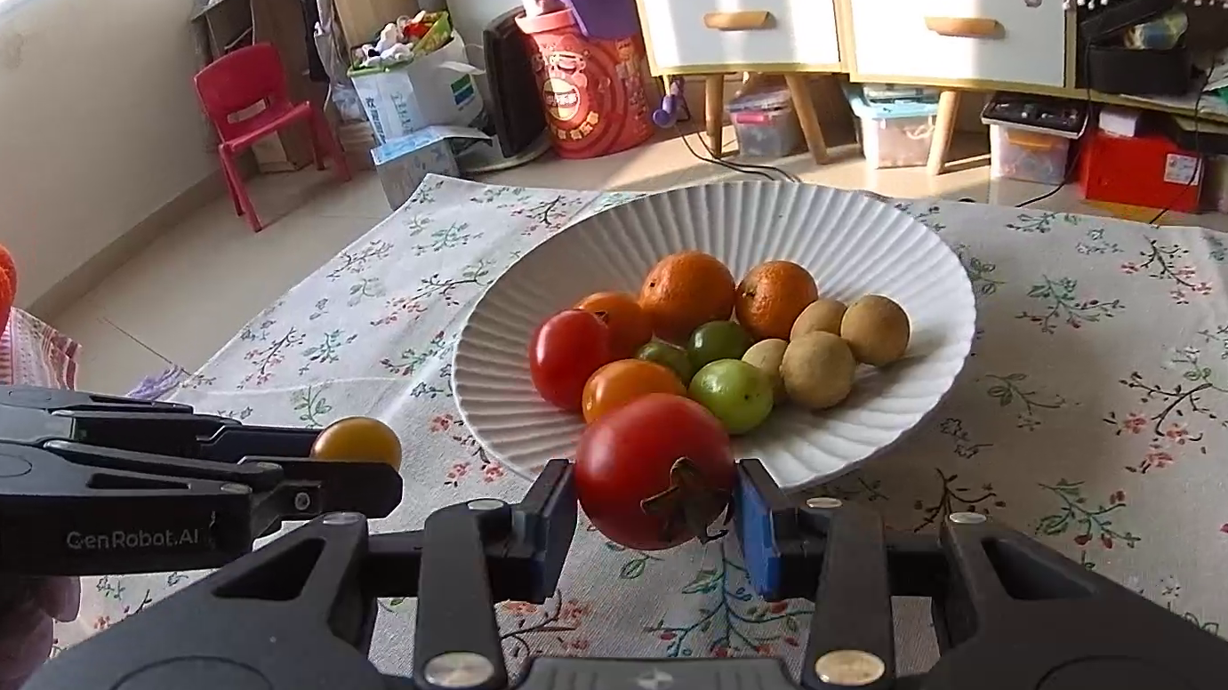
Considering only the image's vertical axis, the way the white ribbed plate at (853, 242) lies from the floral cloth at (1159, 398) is up.
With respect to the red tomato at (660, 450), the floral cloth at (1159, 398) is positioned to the right in the frame.
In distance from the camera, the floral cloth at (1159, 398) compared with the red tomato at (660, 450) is farther.
